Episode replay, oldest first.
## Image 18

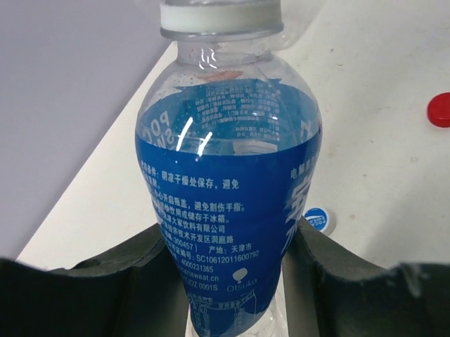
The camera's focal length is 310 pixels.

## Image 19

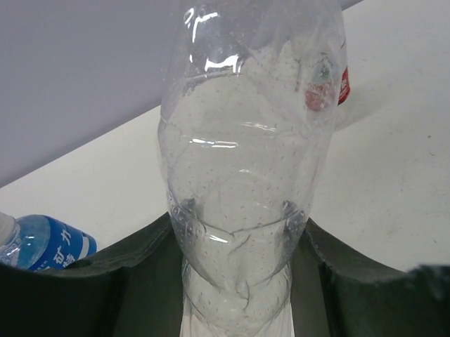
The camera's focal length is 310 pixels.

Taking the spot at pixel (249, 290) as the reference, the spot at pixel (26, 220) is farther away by 19.2 centimetres.
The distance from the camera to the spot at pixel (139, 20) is 52.5 centimetres.
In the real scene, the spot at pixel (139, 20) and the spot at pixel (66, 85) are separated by 17.6 centimetres, point to point.
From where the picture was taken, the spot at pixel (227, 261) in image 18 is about 8.7 centimetres away.
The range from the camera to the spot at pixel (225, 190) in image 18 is 7.4 centimetres.
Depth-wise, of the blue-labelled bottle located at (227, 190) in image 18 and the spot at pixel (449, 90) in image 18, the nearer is the blue-labelled bottle located at (227, 190) in image 18.
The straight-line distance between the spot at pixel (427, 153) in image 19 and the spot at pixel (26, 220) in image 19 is 44.1 centimetres.
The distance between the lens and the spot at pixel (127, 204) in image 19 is 50.1 centimetres.
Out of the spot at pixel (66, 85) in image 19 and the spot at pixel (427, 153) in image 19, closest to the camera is the spot at pixel (427, 153) in image 19.
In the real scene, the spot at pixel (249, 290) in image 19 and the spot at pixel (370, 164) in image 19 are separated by 35.2 centimetres, point to point.
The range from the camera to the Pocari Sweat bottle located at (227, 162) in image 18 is 7.2 centimetres.
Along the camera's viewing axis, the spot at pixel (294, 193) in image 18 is 8.4 centimetres out.
